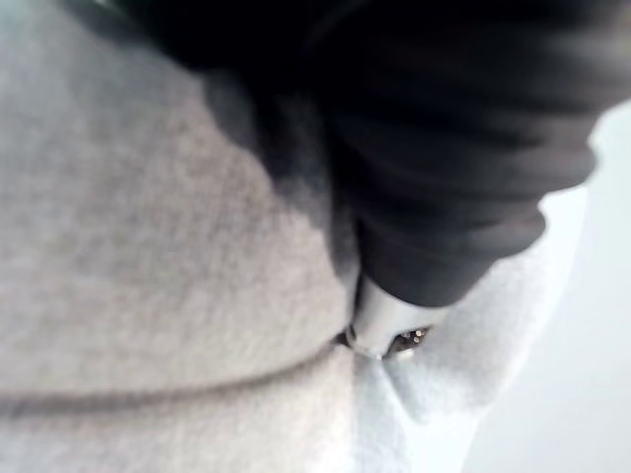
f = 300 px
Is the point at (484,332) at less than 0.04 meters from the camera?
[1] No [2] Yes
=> 1
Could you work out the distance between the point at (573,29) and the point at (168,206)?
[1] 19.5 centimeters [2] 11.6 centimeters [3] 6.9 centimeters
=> 3
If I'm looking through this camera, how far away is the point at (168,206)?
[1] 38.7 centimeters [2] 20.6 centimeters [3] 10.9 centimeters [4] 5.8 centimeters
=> 4
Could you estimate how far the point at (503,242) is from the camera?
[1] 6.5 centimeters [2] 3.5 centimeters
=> 1
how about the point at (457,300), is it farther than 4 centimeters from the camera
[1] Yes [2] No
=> 1
